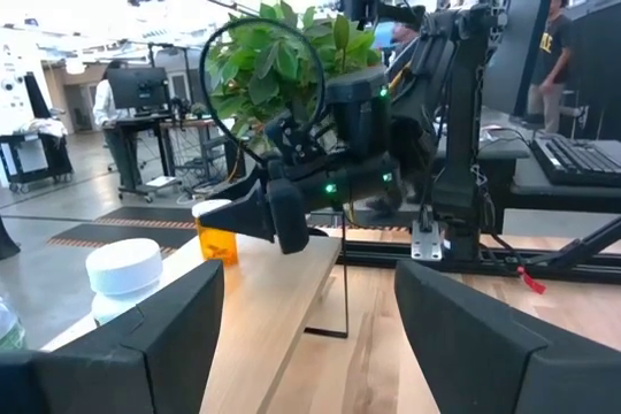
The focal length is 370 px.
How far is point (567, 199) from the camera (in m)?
0.810
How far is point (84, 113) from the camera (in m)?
5.554
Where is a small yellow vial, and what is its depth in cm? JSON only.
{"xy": [219, 245], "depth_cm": 42.8}
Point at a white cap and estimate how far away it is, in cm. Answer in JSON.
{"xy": [124, 265], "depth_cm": 21.8}
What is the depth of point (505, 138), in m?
0.965
